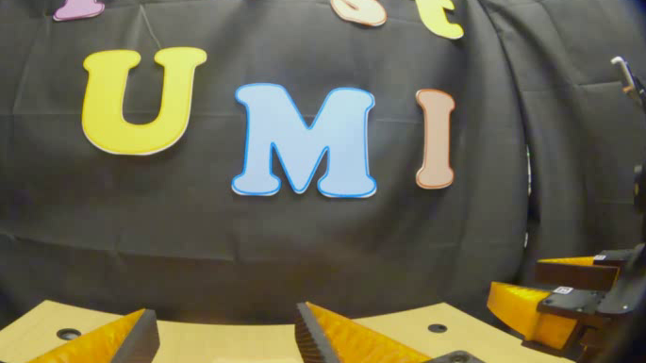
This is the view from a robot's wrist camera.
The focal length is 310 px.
- the surface at column 298, row 79 range from camera (millimetres): 813
- range the surface at column 70, row 230 to the surface at column 325, row 71 (millimetres): 890
- the surface at column 312, row 245 z distance from camera (millimetres): 789
- the surface at column 379, row 9 depth (from camera) (millimetres): 895
- distance between the surface at column 298, row 79 and the surface at column 312, row 245 (millimetres): 519
- the surface at column 325, row 71 depth from viewpoint (millimetres): 834
- camera-to-surface at column 70, row 230 distance (millimetres): 582
- camera range to the surface at column 437, row 47 (millimetres): 937
